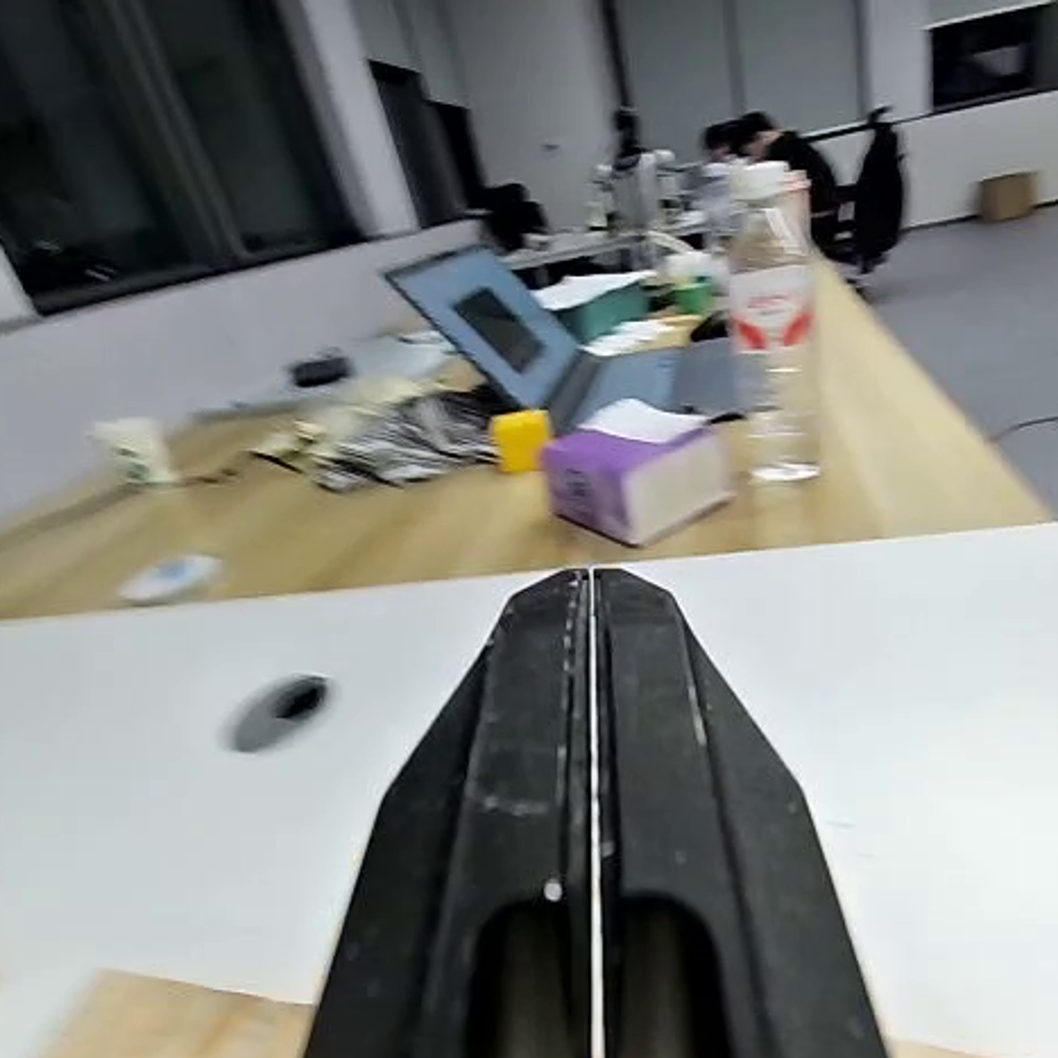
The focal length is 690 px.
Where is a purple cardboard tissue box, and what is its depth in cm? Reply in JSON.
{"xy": [640, 470], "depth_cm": 49.3}
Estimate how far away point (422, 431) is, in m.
0.815
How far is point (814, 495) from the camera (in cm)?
53.7
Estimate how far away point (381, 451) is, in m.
0.742
